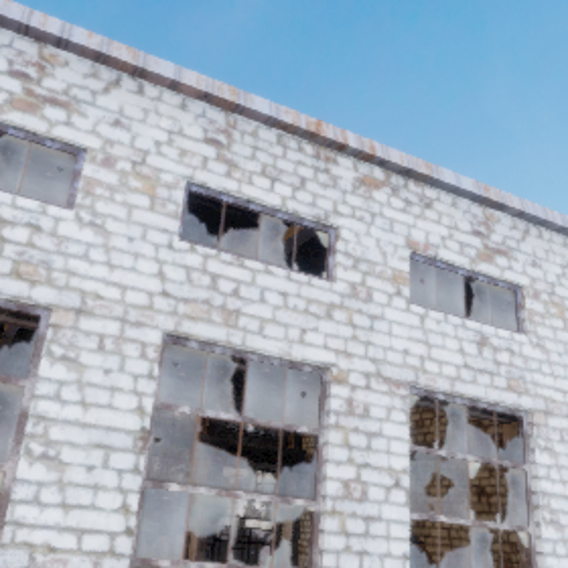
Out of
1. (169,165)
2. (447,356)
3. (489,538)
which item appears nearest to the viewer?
(169,165)

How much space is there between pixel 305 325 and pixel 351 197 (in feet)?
8.99

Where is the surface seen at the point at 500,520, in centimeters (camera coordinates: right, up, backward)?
(623, -683, -1940)

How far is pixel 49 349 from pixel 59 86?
4.06m

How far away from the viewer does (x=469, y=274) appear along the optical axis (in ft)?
42.6

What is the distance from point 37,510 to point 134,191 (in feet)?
15.2

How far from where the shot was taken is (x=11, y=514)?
782cm

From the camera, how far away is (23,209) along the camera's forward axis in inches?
350

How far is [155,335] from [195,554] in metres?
19.6

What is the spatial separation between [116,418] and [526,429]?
792 centimetres

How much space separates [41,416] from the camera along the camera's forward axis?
829 centimetres

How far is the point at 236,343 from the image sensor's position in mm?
9941

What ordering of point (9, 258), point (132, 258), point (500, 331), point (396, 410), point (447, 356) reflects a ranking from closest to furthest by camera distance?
point (9, 258) < point (132, 258) < point (396, 410) < point (447, 356) < point (500, 331)

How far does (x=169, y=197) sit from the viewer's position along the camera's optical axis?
10061 millimetres

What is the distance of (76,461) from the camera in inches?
329

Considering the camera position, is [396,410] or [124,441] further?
[396,410]

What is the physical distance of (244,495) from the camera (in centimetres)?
949

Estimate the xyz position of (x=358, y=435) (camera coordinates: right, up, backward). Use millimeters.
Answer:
(1166, -2408, -10562)

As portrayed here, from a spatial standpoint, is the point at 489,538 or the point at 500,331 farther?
the point at 489,538

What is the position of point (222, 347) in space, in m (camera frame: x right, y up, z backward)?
(-0.97, -0.97, -9.96)

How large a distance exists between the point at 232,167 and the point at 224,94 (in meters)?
1.25

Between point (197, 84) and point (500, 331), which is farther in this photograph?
point (500, 331)

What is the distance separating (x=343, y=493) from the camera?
1014 cm
